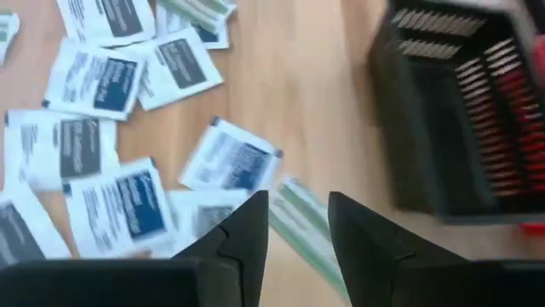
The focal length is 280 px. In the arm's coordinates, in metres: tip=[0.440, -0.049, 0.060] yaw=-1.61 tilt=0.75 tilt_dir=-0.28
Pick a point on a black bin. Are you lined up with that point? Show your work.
Black bin: at (458, 98)
Where the gripper would land, going straight down: (266, 222)
Error right in the picture ≈ 0.168 m
Error up in the picture ≈ 0.108 m
Picture right, in the arm's axes = (cos(yaw), sin(yaw)) = (cos(-1.61), sin(-1.61)) = (-0.039, -0.999)
Picture up, in the arm's axes = (-sin(yaw), cos(yaw)) = (0.999, -0.039)
Move = error right * picture right + error up * picture up = 0.168 * (-0.039, -0.999) + 0.108 * (0.999, -0.039) = (0.101, -0.172) m
Target = tip + move = (0.440, -0.049) + (0.101, -0.172) = (0.541, -0.221) m
Distance to move = sqrt(0.101^2 + (-0.172)^2) = 0.199 m
Lined up (within 0.02 m)? 0.199 >= 0.02, so no
